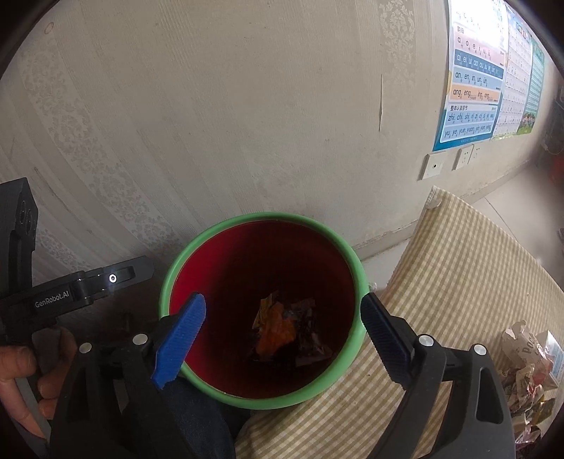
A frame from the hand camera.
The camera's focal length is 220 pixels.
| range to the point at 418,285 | 9in |
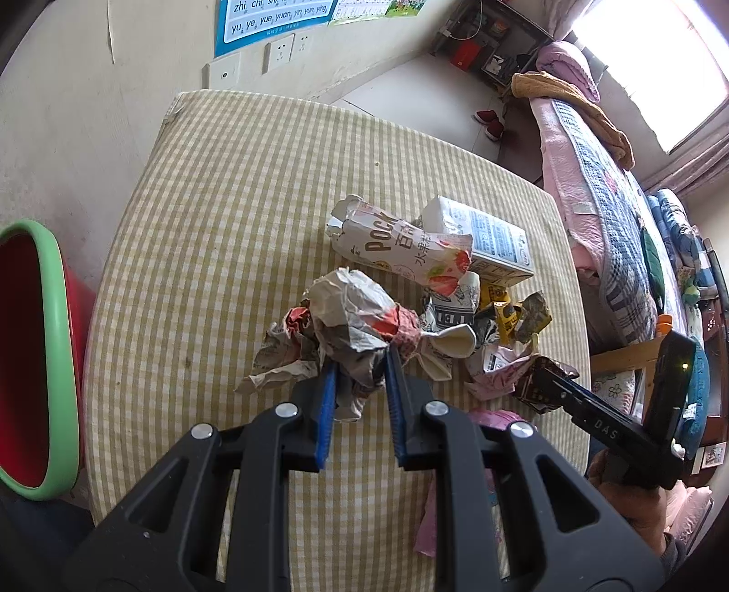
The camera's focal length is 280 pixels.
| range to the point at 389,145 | 11in |
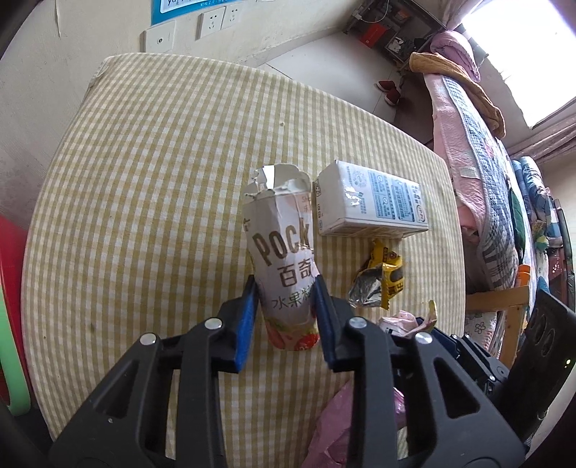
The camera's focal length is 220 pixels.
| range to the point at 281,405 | 5in |
